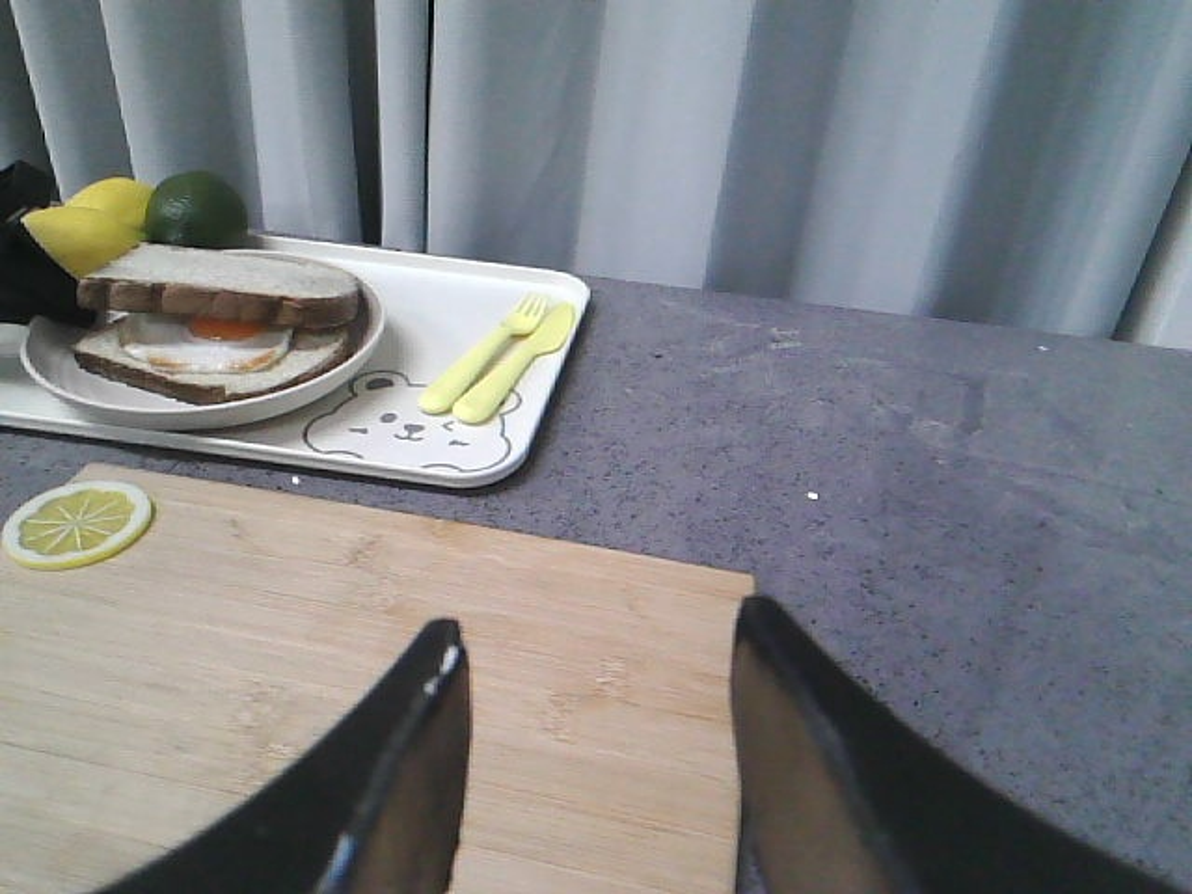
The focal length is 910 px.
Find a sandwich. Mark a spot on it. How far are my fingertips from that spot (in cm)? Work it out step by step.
Where the fingertips would meet: at (613, 677), depth: about 11.7 cm
Sandwich: at (213, 326), depth: about 53.2 cm
Forward = object depth - fingertip depth = 53.2 - 11.7 = 41.5 cm
Right of the fingertips: about -22.0 cm
Down from the fingertips: about -8.9 cm
Distance = sqrt(forward^2 + right^2 + down^2) = sqrt(41.5^2 + (-22.0)^2 + (-8.9)^2) = 47.8 cm
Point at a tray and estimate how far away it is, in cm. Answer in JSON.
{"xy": [369, 429], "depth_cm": 51.2}
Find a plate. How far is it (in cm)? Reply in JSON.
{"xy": [108, 401], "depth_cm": 50.0}
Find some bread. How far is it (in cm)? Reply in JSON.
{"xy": [270, 289], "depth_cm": 52.7}
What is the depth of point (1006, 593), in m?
0.434
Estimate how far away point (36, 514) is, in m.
0.408
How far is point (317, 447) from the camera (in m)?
0.493
